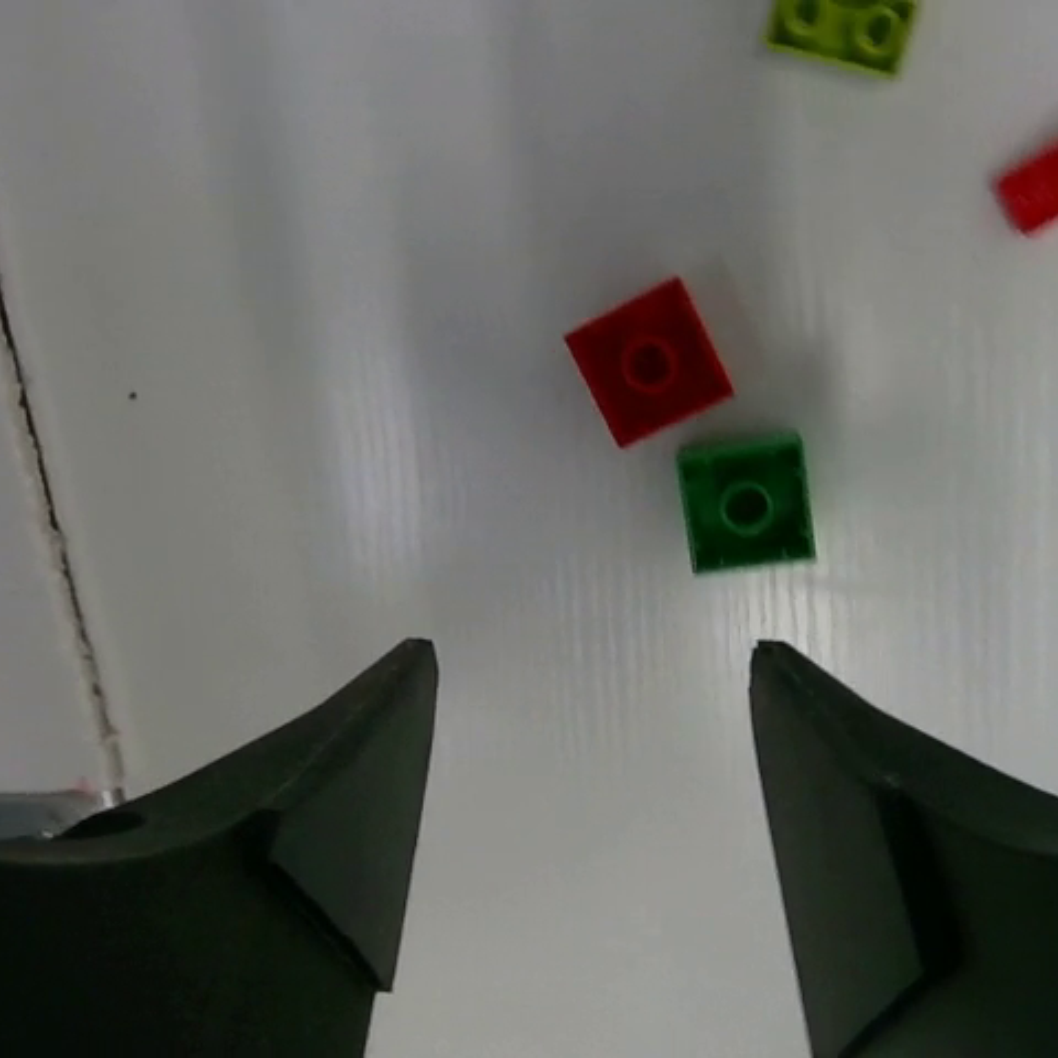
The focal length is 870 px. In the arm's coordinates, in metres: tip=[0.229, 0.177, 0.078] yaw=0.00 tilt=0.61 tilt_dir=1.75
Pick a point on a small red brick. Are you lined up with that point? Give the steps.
Small red brick: pixel (646, 358)
Going straight down, the gripper lands at: (638, 526)
Offset right in the picture ≈ 0.003 m
Offset up in the picture ≈ 0.048 m
Picture right, in the arm's axes = (cos(yaw), sin(yaw)) = (cos(0.00), sin(0.00)) = (1.000, 0.000)
Picture up, in the arm's axes = (-sin(yaw), cos(yaw)) = (0.000, 1.000)
Move = offset right × picture right + offset up × picture up = 0.003 × (1.000, 0.000) + 0.048 × (0.000, 1.000) = (0.003, 0.048) m
Goal = tip + move = (0.229, 0.177) + (0.003, 0.048) = (0.232, 0.225) m
Length of the move = √(0.003² + 0.048²) = 0.048 m
Lined up (within 0.02 m)? 0.048 ≥ 0.02, so no
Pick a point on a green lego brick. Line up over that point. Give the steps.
Green lego brick: pixel (746, 494)
Going straight down, the gripper lands at: (638, 526)
Offset right in the picture ≈ 0.028 m
Offset up in the picture ≈ 0.014 m
Picture right, in the arm's axes = (cos(yaw), sin(yaw)) = (cos(0.00), sin(0.00)) = (1.000, 0.000)
Picture up, in the arm's axes = (-sin(yaw), cos(yaw)) = (0.000, 1.000)
Move = offset right × picture right + offset up × picture up = 0.028 × (1.000, 0.000) + 0.014 × (0.000, 1.000) = (0.028, 0.014) m
Goal = tip + move = (0.229, 0.177) + (0.028, 0.014) = (0.257, 0.191) m
Length of the move = √(0.028² + 0.014²) = 0.031 m
Lined up already (within 0.02 m)? 0.031 ≥ 0.02, so no
